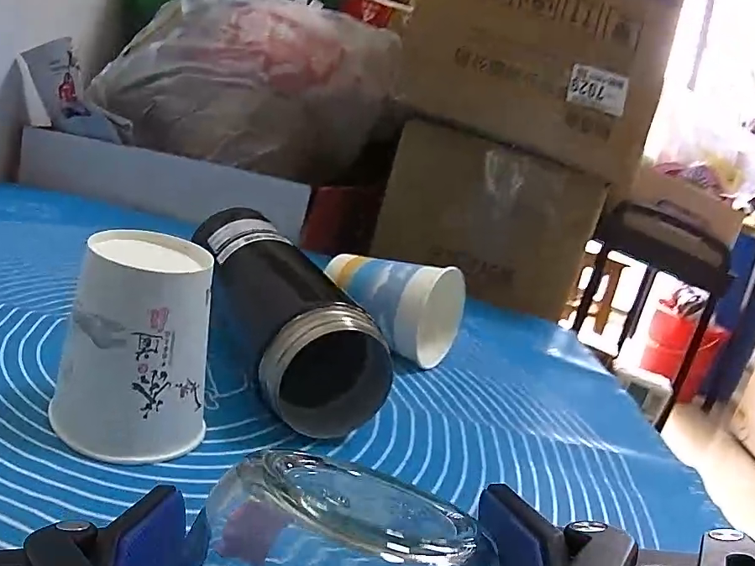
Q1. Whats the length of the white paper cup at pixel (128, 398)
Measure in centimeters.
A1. 9.3

